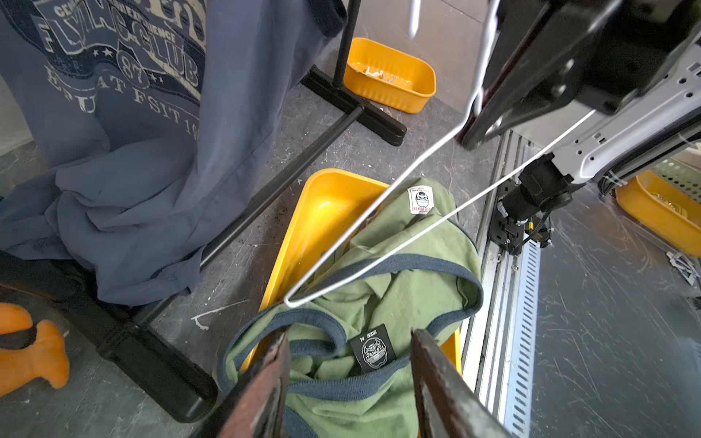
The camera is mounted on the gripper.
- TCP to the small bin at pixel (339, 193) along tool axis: 34 cm
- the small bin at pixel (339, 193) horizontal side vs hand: left
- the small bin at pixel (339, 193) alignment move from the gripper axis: left by 2 cm, down by 9 cm
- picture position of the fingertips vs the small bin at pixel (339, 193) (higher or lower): lower
